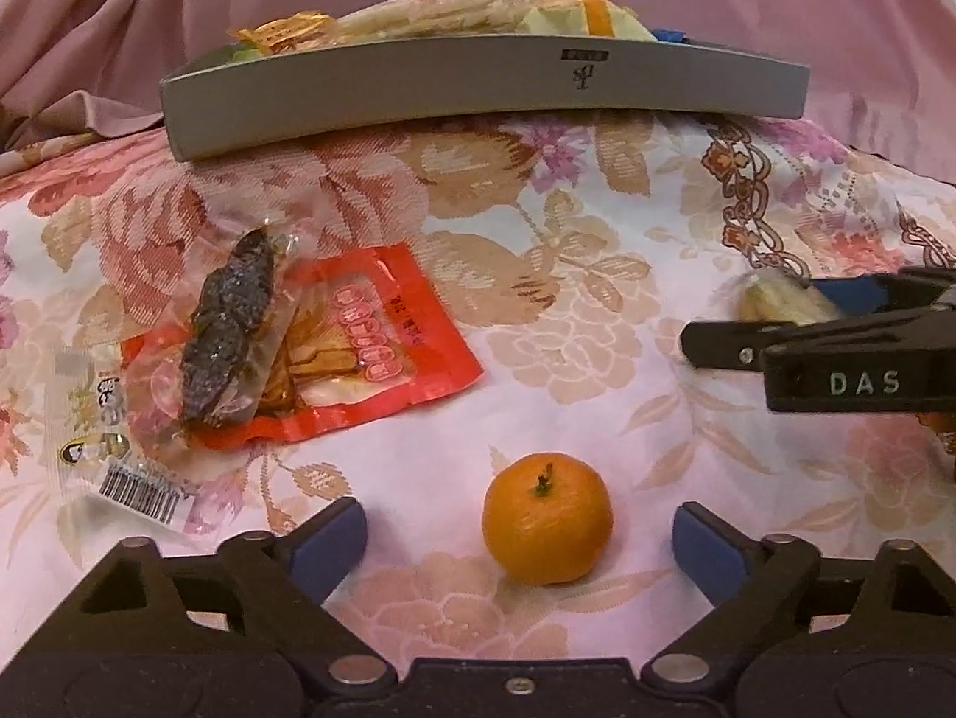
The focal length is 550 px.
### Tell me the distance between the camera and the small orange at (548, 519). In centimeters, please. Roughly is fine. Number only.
13

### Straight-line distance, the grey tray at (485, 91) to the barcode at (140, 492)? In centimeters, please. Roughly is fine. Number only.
20

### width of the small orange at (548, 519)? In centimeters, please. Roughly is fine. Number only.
3

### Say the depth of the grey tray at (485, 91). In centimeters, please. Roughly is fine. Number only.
21

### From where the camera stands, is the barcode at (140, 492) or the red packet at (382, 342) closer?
barcode

